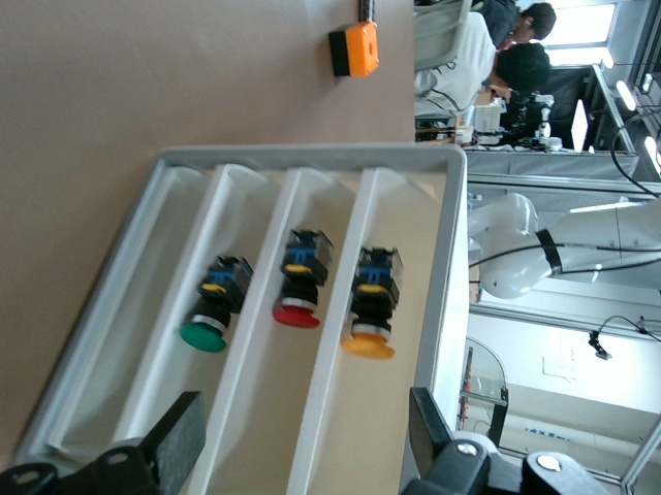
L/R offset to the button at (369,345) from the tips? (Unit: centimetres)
right: 3.4
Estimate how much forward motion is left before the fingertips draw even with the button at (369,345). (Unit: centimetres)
10.7
